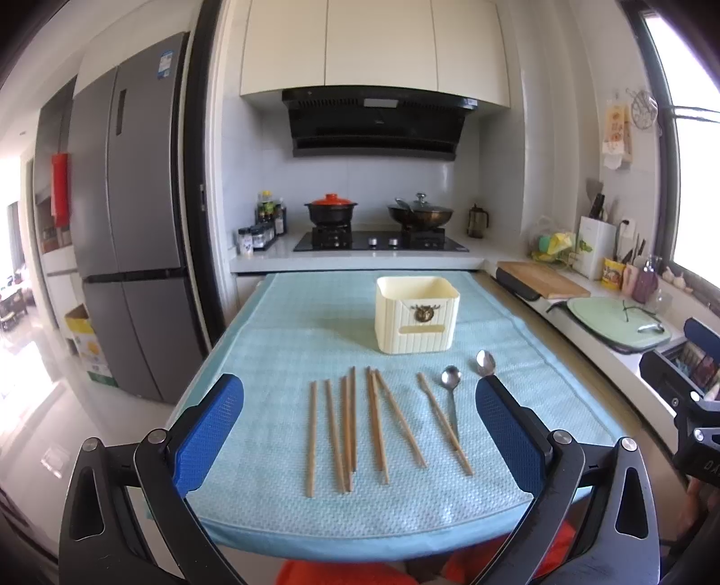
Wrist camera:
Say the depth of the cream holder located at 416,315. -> 524 mm.
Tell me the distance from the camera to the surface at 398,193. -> 1475 mm.
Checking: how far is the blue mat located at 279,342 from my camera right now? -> 598 mm.
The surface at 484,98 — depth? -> 941 mm.
